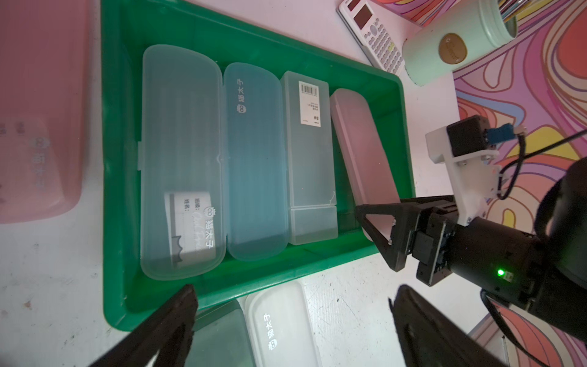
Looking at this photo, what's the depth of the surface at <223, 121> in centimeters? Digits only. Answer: 21.1
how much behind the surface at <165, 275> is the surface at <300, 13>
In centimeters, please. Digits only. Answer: 15.0
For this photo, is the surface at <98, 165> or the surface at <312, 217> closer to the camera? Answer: surface at <98, 165>
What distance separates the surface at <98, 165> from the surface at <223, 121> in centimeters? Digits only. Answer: 11.7
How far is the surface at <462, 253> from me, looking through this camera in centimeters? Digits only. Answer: 19.5
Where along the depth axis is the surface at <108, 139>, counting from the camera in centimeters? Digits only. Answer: 14.4
